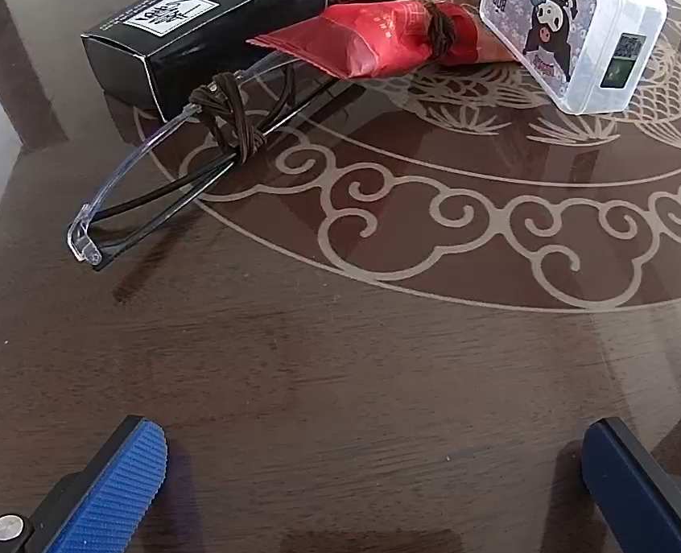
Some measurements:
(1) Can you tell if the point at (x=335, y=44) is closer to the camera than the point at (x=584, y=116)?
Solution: Yep
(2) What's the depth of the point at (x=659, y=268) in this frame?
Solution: 138mm
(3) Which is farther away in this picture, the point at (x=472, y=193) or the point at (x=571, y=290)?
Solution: The point at (x=472, y=193)
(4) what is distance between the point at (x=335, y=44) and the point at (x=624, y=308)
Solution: 117mm
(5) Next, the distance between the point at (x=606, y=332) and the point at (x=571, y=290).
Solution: 17mm
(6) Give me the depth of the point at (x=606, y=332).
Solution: 126mm
